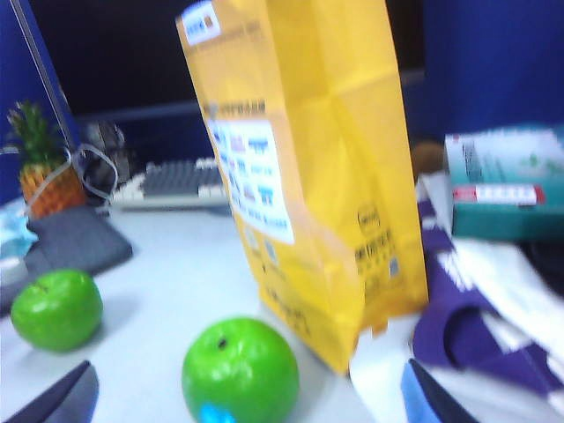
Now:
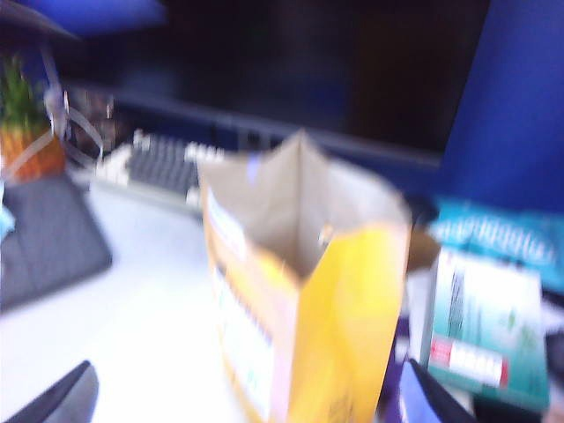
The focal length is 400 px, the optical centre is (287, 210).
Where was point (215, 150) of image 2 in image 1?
hidden
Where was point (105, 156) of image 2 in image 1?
[120, 184]
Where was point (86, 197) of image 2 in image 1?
[106, 219]
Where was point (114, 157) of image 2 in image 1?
[129, 183]
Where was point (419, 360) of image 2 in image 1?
[449, 222]
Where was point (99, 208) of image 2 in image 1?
[118, 224]
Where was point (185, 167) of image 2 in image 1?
[195, 175]
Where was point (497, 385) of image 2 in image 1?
[534, 203]
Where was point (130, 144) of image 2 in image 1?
[144, 172]
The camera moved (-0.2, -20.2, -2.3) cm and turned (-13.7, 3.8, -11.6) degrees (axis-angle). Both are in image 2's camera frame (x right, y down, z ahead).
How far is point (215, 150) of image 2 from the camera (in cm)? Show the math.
Match in image 1: hidden, so can't triangulate
Estimated depth ≈ 81.9 cm
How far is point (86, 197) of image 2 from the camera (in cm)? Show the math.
Match in image 1: (106, 219)
Lens distortion: small
With the camera's turn undone = (106, 219) rotated by (13.7, -3.8, 11.6) degrees = (78, 79)
Disparity in y = 79 − 197 = -118 px
Pixels from centre = 79 − 210 = -131 px
Depth = (focal length × move down − pixels from centre × move ahead) ÷ disparity = (400 × (-20.2) − (-131) × (-2.3)) ÷ (-118) = (-8080 − 301.3) ÷ (-118) = -8381.3 ÷ (-118) = 71.0 cm
